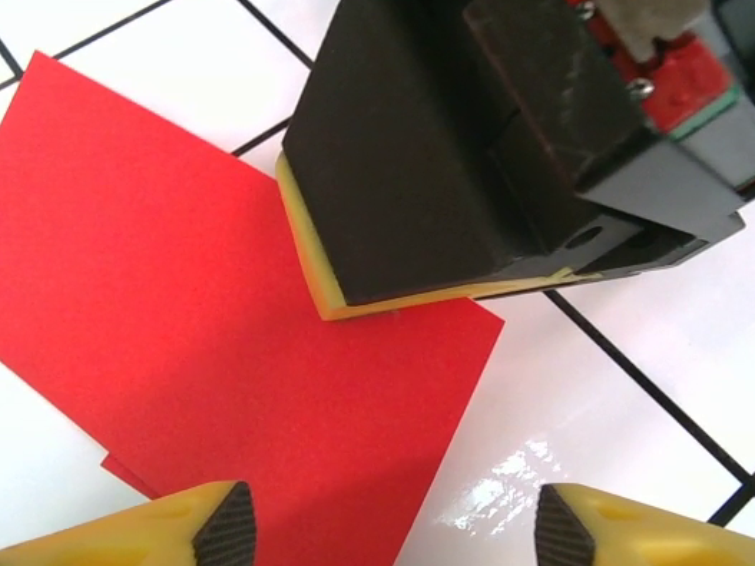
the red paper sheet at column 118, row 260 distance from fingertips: 0.148 m
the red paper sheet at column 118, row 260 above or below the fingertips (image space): above
